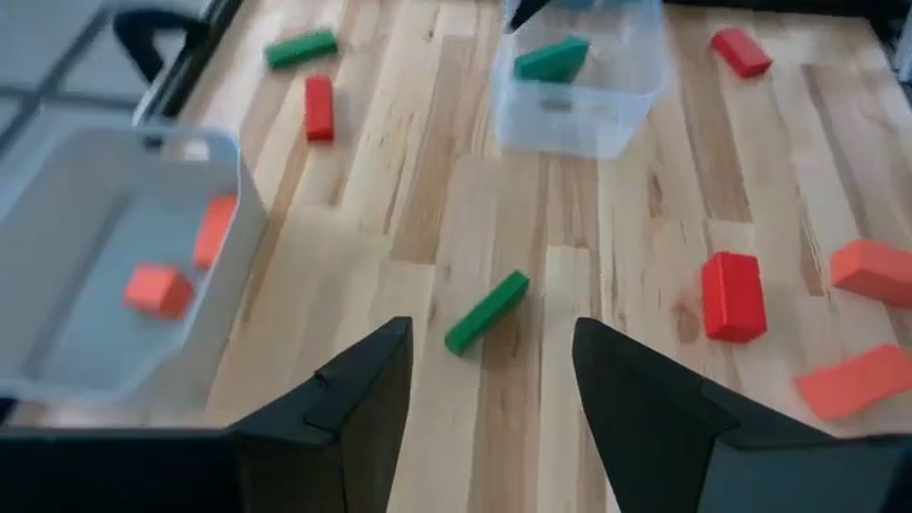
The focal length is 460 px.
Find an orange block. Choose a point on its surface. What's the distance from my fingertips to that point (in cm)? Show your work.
Where the fingertips would meet: pixel (501, 341), depth ~ 11.0 cm
Orange block: pixel (160, 289), depth ~ 32.5 cm
Forward = object depth - fingertip depth = 32.5 - 11.0 = 21.5 cm
Right of the fingertips ~ -22.2 cm
Down from the fingertips ~ 0.2 cm
Distance = sqrt(forward**2 + right**2 + down**2) = sqrt(21.5**2 + (-22.2)**2 + 0.2**2) = 30.9 cm
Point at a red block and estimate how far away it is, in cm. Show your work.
Position in the image: (730, 275)
Edge pixels: (730, 253), (736, 341)
Size in pixels = sqrt((736 - 730)**2 + (341 - 253)**2) = 88 px
Physical size ~ 6.5 cm
Depth = focal length * physical size / size in pixels = 460 * 6.5 / 88 = 34.0 cm
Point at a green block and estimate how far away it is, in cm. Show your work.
Position in the image: (508, 292)
Edge pixels: (449, 347), (526, 277)
Size in pixels = sqrt((526 - 449)**2 + (347 - 277)**2) = 104 px
Physical size ~ 7.5 cm
Depth = focal length * physical size / size in pixels = 460 * 7.5 / 104 = 33.2 cm
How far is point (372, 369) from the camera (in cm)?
7.6
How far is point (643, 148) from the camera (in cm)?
43.0
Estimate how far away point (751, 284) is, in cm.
33.1
